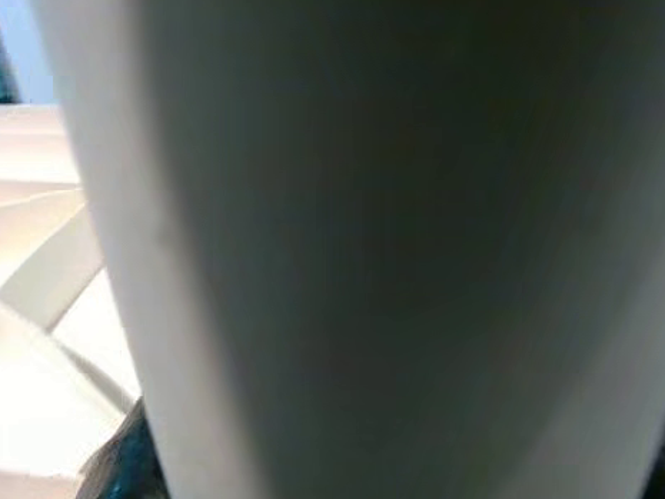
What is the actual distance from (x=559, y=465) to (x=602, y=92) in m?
0.037

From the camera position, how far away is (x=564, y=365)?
0.055m

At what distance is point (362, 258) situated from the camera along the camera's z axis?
0.046 metres

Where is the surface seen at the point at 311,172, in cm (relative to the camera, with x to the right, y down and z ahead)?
(-0.2, -0.6, 4.4)

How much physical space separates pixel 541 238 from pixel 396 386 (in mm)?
17

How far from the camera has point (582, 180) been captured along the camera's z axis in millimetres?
48

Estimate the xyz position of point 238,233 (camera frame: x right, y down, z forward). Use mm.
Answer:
(-8, -1, 48)

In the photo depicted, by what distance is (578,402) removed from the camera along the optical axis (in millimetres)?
58

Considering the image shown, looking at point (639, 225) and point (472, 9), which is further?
point (639, 225)

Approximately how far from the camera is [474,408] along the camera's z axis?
5.2 centimetres

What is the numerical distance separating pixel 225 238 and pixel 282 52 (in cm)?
1.6

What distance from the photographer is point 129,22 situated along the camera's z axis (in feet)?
0.152

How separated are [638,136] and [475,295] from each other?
2.0cm

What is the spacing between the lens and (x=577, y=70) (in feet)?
0.144

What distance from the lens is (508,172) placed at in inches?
1.78

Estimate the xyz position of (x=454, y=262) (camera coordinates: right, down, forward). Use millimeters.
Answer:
(10, 1, 47)

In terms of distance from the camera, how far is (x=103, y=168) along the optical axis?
5.6 cm

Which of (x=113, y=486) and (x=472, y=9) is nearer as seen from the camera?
(x=472, y=9)

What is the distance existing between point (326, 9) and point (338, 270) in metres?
0.020

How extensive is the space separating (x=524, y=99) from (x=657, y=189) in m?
0.026
